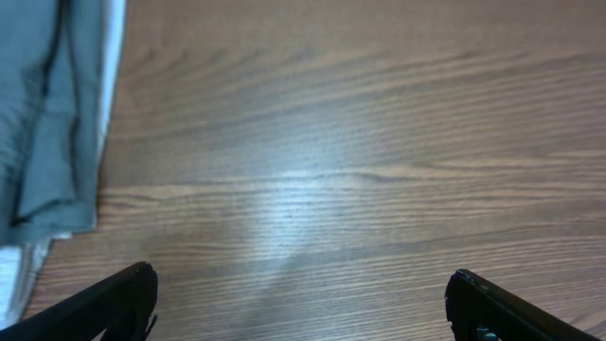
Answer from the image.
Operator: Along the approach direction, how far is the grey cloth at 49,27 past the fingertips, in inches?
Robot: It's 6 in.
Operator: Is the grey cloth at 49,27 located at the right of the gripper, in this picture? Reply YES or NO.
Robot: NO
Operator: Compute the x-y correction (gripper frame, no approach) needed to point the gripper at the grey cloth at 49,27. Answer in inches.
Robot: Go 6 in to the left and 3 in up.
